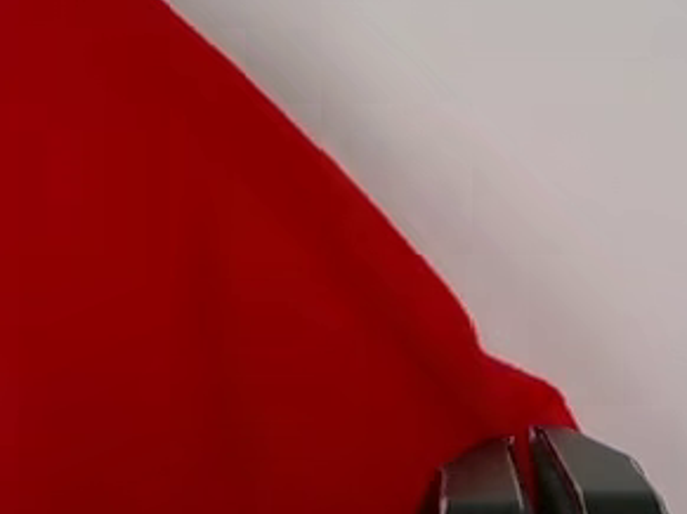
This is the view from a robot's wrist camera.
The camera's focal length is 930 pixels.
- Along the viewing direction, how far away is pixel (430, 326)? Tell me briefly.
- The depth is 11.5 cm.
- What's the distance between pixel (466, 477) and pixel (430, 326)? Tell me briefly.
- approx 3.6 cm
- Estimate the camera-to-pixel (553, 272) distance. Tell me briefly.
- Pixel (553, 272) sits about 12.9 cm away.
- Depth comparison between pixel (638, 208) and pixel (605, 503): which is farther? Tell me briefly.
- Pixel (638, 208) is deeper.
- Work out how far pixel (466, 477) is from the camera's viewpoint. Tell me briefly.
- Maybe 8.1 cm.
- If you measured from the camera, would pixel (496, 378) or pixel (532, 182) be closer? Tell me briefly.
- It's pixel (496, 378).
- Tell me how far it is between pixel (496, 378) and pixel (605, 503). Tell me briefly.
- That's roughly 4.3 cm.
